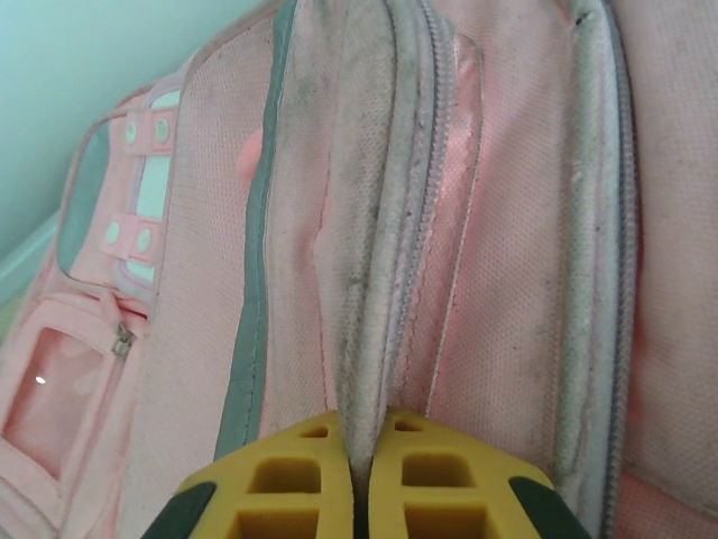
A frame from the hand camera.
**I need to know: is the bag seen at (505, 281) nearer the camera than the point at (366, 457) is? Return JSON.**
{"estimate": false}

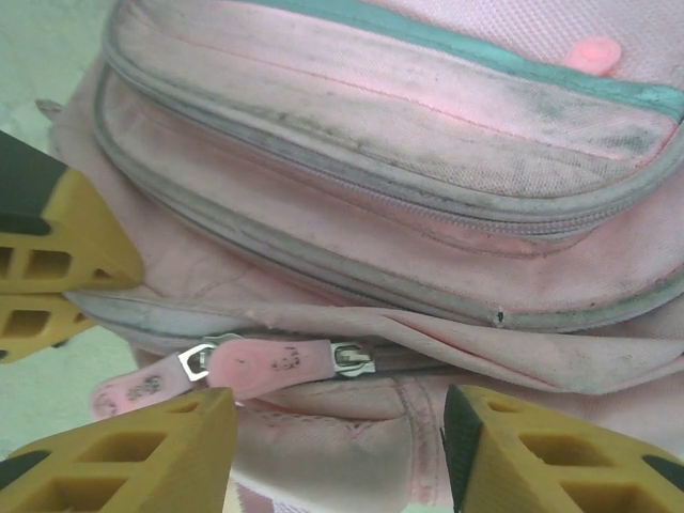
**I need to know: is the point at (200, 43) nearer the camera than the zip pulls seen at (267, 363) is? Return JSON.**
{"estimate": false}

